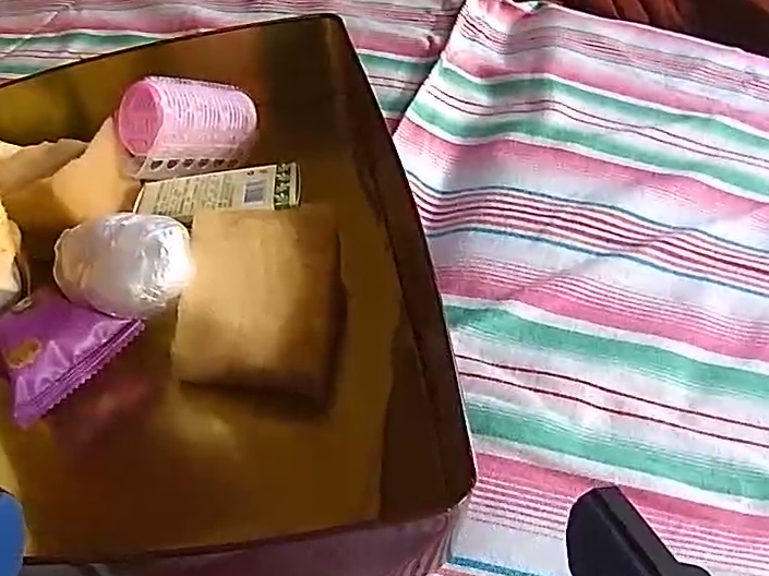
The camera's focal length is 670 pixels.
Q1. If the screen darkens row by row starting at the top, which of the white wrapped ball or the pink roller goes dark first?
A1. the pink roller

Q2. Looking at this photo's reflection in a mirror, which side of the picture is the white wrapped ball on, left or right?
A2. right

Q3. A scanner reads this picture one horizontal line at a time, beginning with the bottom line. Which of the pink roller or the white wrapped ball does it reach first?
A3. the white wrapped ball

